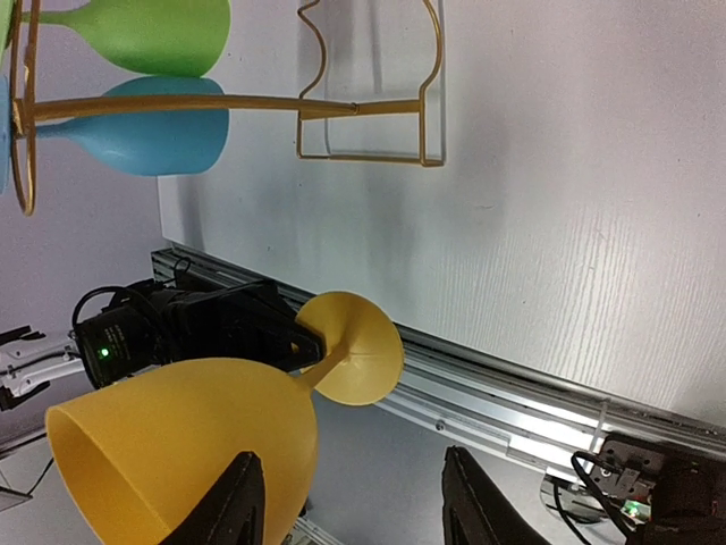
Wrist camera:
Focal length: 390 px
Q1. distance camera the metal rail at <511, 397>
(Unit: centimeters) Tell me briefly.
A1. 36.1 cm, roughly.

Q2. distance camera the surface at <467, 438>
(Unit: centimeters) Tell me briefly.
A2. 40.4 cm, roughly.

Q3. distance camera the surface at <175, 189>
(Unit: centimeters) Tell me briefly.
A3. 72.6 cm, roughly.

